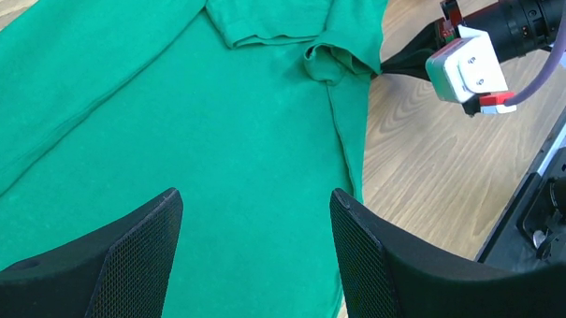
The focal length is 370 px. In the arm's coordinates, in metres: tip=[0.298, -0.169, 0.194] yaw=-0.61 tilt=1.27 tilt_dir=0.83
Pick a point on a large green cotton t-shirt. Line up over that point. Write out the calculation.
Large green cotton t-shirt: at (201, 64)
Where the gripper would land: (180, 245)
Offset right in the image ≈ 0.005 m
Offset up in the image ≈ 0.173 m
Image right, in the arm's axes = (cos(yaw), sin(yaw)) = (cos(-0.61), sin(-0.61)) = (0.820, -0.573)
Image up, in the arm's axes = (-sin(yaw), cos(yaw)) = (0.573, 0.820)
Move = offset right × image right + offset up × image up = 0.005 × (0.820, -0.573) + 0.173 × (0.573, 0.820) = (0.103, 0.139) m
New position = tip + move = (0.298, -0.169) + (0.103, 0.139) = (0.401, -0.030) m
Distance to move = √(0.103² + 0.139²) = 0.173 m
Lined up already (within 0.02 m)? 0.173 ≥ 0.02, so no
